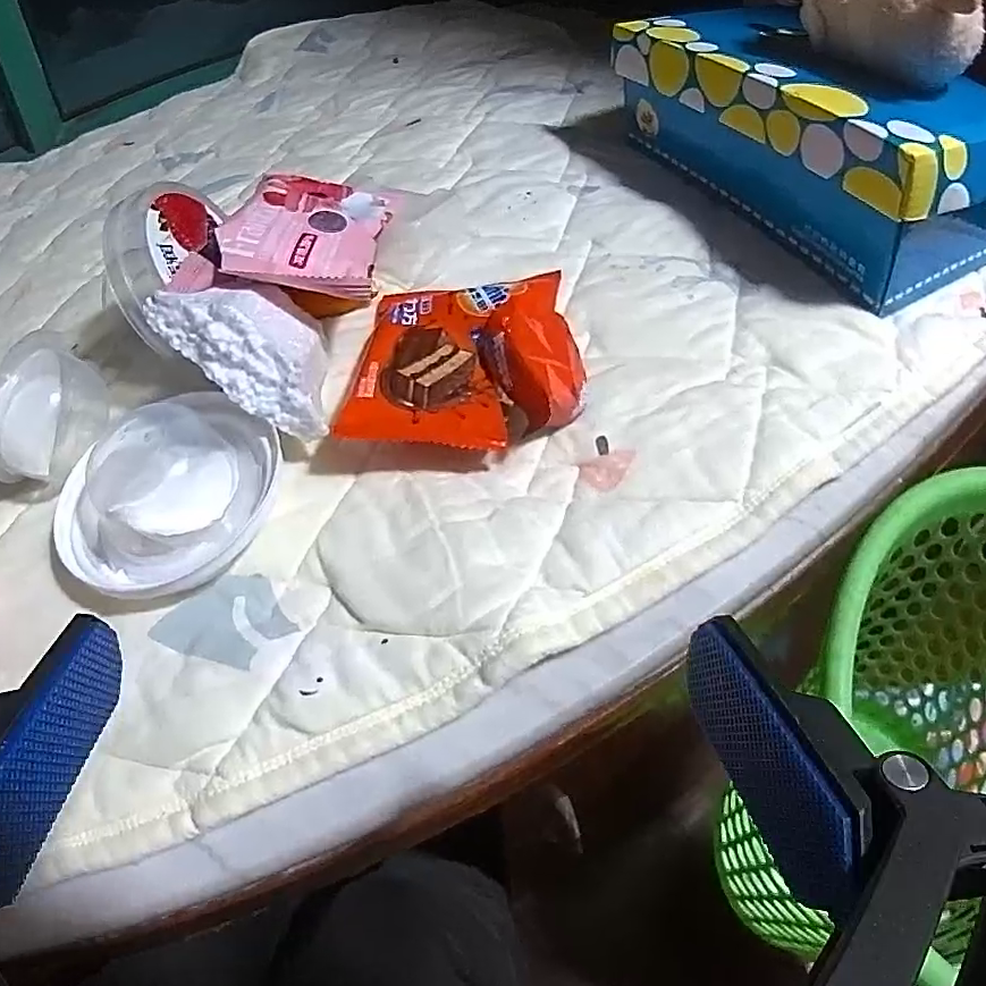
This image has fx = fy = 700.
Input: Looking at the gripper camera image, is the orange snack wrapper wider than 6cm? Yes or no?
Output: yes
Input: the move from the orange snack wrapper at <454, 372> to the blue tissue box at <827, 157> in camera left/right, up/down, forward/back? No need to be exact.
Output: right by 16cm, then up by 10cm, then back by 3cm
Input: Which side is the pink packet on compared to the blue tissue box at <827, 157> in the image, right or left?
Output: left
